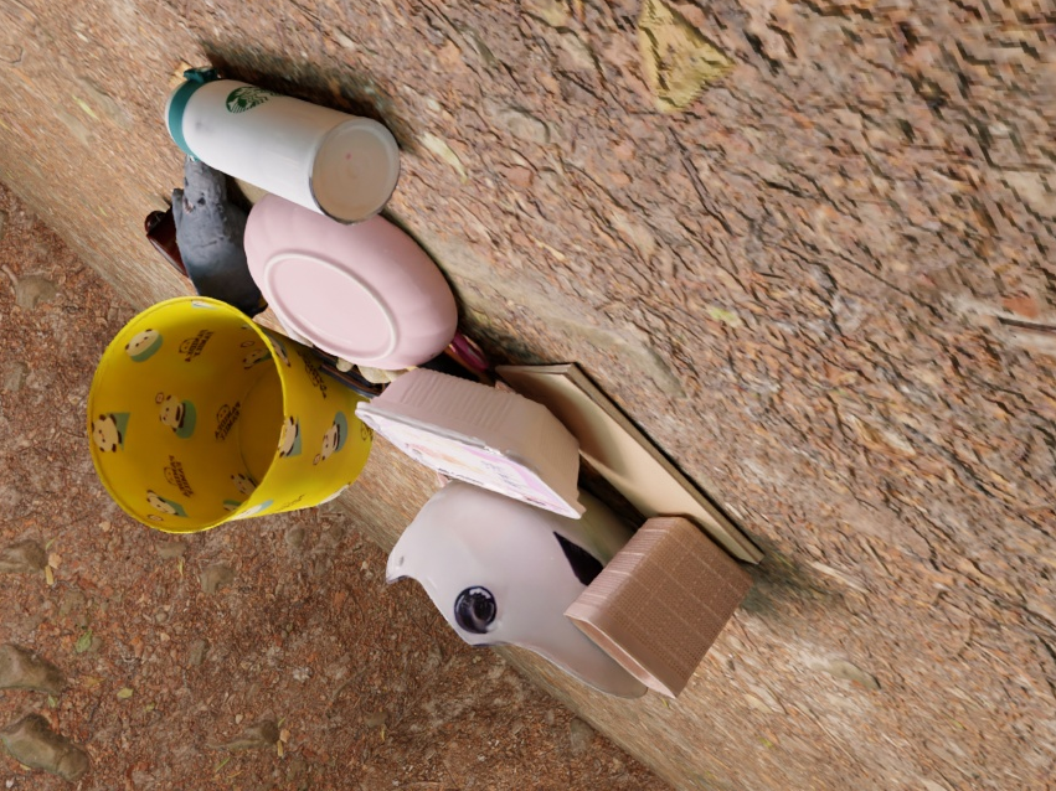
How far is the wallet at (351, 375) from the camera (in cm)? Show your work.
Endpoints: (309, 349), (381, 392)
Actual size ≈ 8.7 cm
Size in the image = √((381 − 309)² + (392 − 349)²) = 84 px
Focal length ≈ 1140 px
Depth = focal length × actual size / size in the image = 1140 × 8.7 / 84 = 118.1 cm
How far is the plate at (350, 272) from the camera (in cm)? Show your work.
Endpoints: (248, 267), (457, 307)
Actual size ≈ 17.0 cm
Size in the image = √((457 − 248)² + (307 − 267)²) = 213 px
Depth = focal length × actual size / size in the image = 1140 × 17.0 / 213 = 91.0 cm
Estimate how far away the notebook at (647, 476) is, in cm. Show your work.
Endpoints: (547, 364), (741, 561)
Actual size ≈ 21.7 cm
Size in the image = √((741 − 547)² + (561 − 364)²) = 276 px
Depth = focal length × actual size / size in the image = 1140 × 21.7 / 276 = 89.6 cm
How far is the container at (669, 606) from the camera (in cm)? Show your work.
Endpoints: (718, 545), (616, 661)
Actual size ≈ 12.1 cm
Size in the image = √((718 − 616)² + (661 − 545)²) = 154 px
Depth = focal length × actual size / size in the image = 1140 × 12.1 / 154 = 89.6 cm
